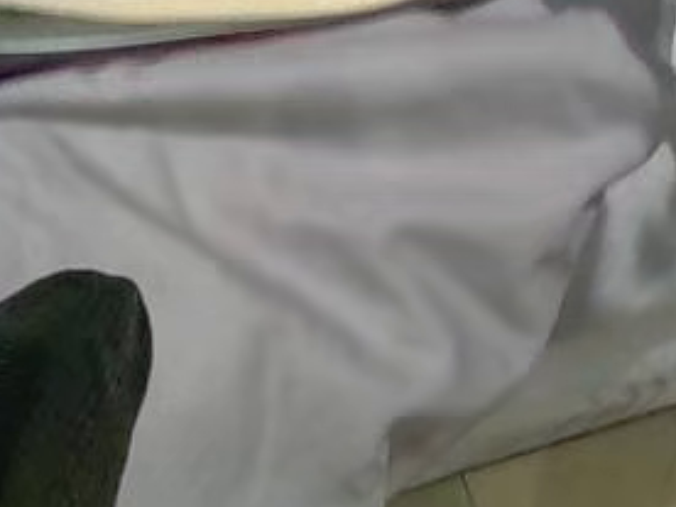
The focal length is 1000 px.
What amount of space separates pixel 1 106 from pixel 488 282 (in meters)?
0.118

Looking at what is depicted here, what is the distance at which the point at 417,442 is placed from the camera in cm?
23.9

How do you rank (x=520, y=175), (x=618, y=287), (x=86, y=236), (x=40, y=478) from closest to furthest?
(x=40, y=478), (x=86, y=236), (x=520, y=175), (x=618, y=287)

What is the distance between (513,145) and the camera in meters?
0.240

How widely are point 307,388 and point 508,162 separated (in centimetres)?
7.3

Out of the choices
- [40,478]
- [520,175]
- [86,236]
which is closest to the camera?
[40,478]

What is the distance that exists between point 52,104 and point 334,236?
0.226ft

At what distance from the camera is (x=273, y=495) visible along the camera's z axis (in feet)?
0.734

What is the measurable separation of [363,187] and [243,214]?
0.029 metres

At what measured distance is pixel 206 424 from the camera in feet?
0.698

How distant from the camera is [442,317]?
0.233 meters

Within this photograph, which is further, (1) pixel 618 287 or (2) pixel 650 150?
(1) pixel 618 287

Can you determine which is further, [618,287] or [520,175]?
[618,287]

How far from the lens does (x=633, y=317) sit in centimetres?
31.8

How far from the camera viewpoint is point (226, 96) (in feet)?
0.751

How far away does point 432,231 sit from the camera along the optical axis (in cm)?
23.3

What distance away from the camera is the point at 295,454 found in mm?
223

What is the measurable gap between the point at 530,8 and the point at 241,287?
0.107m

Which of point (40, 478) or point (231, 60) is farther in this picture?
point (231, 60)

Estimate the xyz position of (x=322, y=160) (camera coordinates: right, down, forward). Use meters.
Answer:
(-0.003, -0.022, 0.230)

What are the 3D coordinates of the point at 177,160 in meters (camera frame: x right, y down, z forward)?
(-0.036, -0.021, 0.222)

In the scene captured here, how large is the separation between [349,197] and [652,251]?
0.124m

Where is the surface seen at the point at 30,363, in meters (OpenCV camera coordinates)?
(-0.023, 0.008, 0.077)
